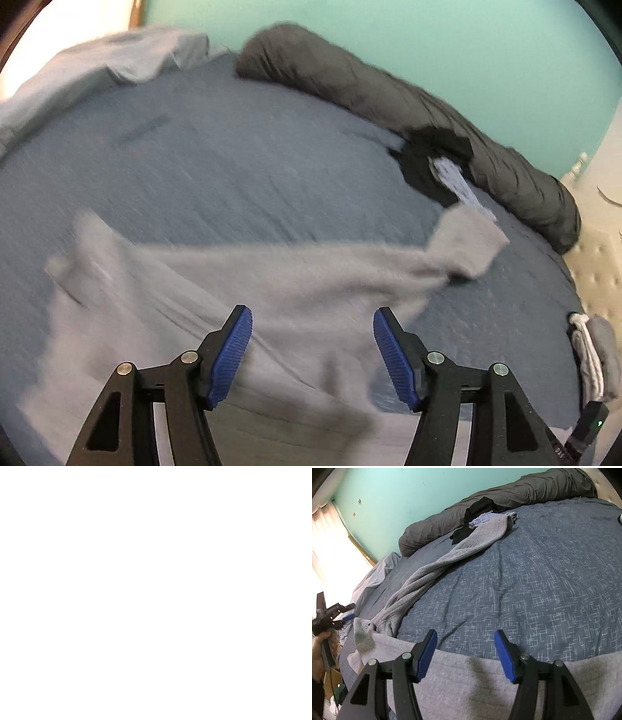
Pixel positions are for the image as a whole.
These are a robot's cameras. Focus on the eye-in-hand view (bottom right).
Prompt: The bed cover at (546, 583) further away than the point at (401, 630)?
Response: nope

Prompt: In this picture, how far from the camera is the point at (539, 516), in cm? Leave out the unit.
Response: 37.9

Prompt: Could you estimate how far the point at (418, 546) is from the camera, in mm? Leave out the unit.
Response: 939

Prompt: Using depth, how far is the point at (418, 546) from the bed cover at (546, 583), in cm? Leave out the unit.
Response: 101.2

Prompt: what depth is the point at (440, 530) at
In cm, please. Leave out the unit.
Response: 82.5

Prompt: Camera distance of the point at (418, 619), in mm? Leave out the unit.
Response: 285

